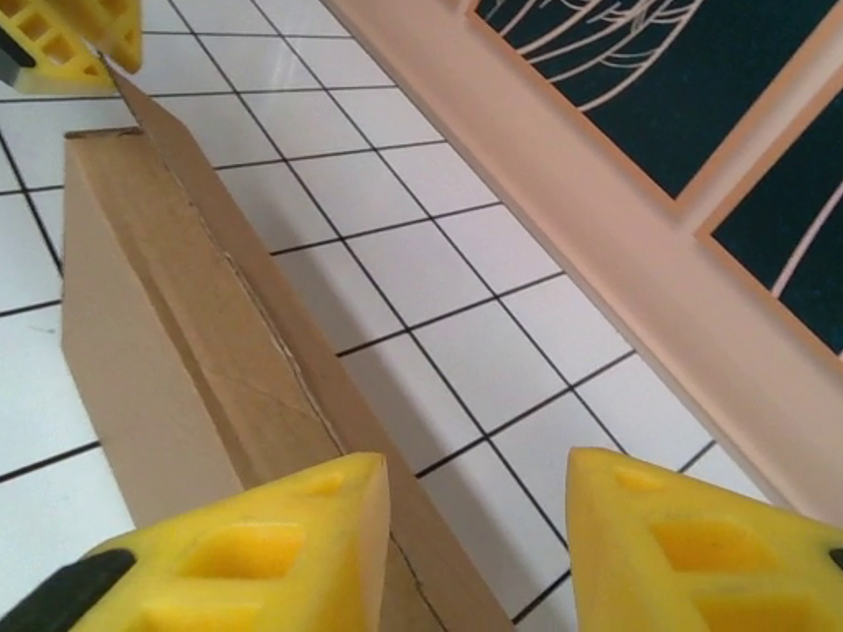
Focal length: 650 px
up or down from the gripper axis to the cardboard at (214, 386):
down
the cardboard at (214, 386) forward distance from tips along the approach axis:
0.110 metres
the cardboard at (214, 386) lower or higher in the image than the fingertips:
higher
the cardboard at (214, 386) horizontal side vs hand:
left
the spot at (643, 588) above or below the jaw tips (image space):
below
